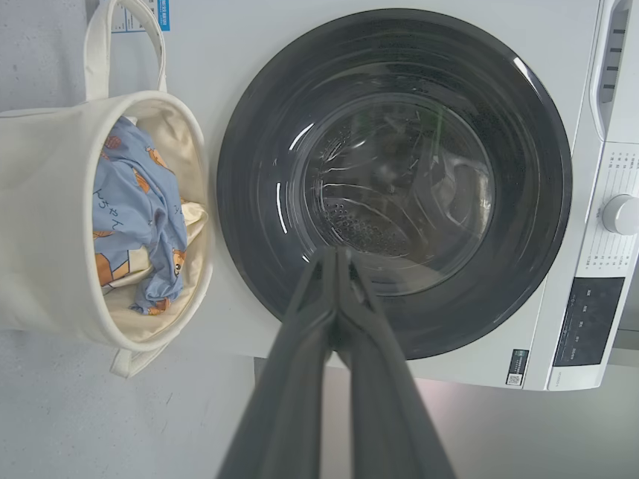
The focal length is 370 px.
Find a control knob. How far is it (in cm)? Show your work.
Position in the image: (624, 215)
Edges: (618, 234), (629, 194)
Apparent span = √((629 − 618)² + (234 − 194)²) = 41 px
Real span ≈ 5.7 cm
Distance = focal length × real span ÷ apparent span = 370 × 5.7 ÷ 41 = 51.4 cm
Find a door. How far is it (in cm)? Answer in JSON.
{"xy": [393, 180], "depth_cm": 56.4}
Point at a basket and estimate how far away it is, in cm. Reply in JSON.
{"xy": [12, 211], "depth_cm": 33.0}
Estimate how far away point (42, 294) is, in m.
0.340
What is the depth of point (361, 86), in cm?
52.6
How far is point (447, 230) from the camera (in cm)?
55.5
